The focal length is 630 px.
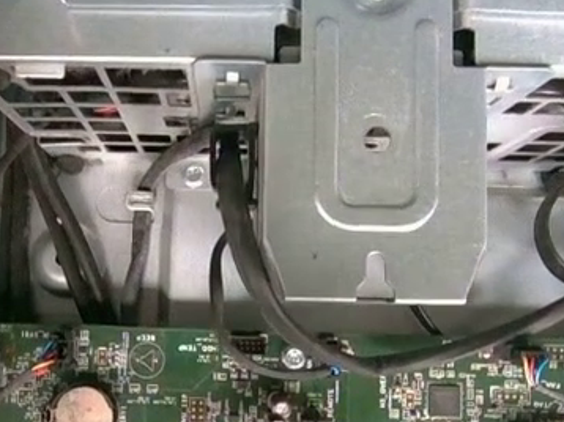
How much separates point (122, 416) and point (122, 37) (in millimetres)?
127

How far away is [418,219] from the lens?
140 mm

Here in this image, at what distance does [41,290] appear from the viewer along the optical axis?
0.23 m

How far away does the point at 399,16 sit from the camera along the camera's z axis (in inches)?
5.78

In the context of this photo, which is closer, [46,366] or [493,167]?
[46,366]

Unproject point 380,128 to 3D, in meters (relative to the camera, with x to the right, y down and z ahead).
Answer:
(0.021, -0.018, 0.142)

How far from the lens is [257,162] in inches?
5.70

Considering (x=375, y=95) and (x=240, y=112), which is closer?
(x=375, y=95)

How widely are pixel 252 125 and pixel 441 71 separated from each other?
45mm

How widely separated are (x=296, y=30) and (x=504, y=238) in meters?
0.13

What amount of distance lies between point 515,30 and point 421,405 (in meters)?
0.12

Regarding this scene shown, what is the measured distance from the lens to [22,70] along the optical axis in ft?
0.47

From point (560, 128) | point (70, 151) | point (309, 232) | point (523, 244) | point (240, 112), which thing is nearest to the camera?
point (309, 232)

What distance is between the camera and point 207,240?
23.1 centimetres

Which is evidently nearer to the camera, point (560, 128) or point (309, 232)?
point (309, 232)

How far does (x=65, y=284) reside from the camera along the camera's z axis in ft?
0.73

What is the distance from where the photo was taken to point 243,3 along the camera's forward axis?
145mm

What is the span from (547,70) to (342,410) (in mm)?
123

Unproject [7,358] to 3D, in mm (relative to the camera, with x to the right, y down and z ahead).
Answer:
(-95, 51, 204)

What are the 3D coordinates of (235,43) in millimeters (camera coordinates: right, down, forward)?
(-11, -38, 145)

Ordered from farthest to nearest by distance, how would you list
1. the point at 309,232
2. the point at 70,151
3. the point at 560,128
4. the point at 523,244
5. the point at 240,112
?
the point at 523,244, the point at 70,151, the point at 560,128, the point at 240,112, the point at 309,232

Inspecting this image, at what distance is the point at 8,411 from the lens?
20.1 cm

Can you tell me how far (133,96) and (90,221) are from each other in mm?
79
